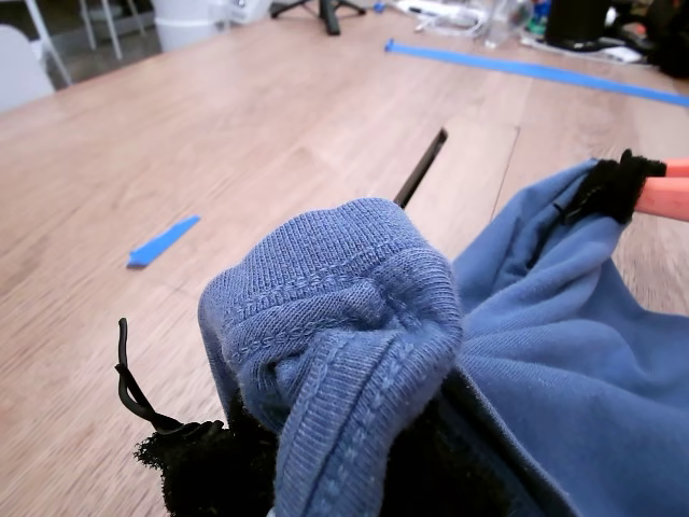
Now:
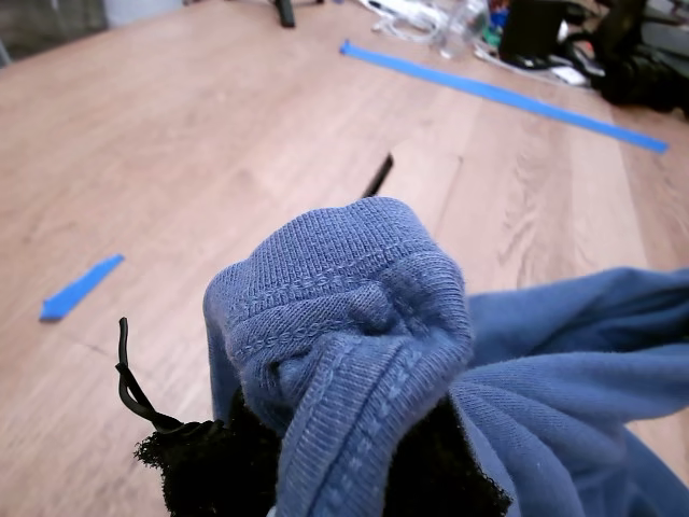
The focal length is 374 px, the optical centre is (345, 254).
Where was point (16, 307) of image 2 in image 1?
[106, 258]
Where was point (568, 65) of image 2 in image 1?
[621, 44]
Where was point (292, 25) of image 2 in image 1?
[337, 33]
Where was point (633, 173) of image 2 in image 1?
out of view
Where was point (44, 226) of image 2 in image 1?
[128, 196]
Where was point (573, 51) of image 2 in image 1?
[624, 32]
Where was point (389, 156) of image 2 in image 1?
[442, 131]
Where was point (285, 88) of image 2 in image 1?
[336, 82]
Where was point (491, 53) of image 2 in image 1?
[538, 40]
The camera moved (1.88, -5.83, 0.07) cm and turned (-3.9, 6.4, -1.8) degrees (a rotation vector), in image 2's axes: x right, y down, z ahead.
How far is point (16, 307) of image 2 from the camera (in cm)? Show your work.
Match in image 1: (106, 258)
Lens distortion: small
With the camera's turn undone = (106, 258) rotated by (3.9, -6.4, 1.8) degrees = (42, 223)
Shift in y = 223 - 307 = -84 px
Pixels from centre = 223 - 254 = -31 px
Depth = (focal length × move down - pixels from centre × move ahead) / shift = (374 × (-5.83) - (-31) × 0.07) / (-84) = (-2180.42 - (-2.17)) / (-84) = -2178.25 / (-84) = 25.9 cm
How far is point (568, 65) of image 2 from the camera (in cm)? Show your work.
Match in image 1: (621, 44)
Lens distortion: small
With the camera's turn undone = (621, 44) rotated by (3.9, -6.4, 1.8) degrees = (577, 34)
Shift in y = 34 - 65 = -31 px
Pixels from centre = 34 - 254 = -220 px
Depth = (focal length × move down - pixels from centre × move ahead) / shift = (374 × (-5.83) - (-220) × 0.07) / (-31) = (-2180.42 - (-15.4)) / (-31) = -2165.02 / (-31) = 69.8 cm
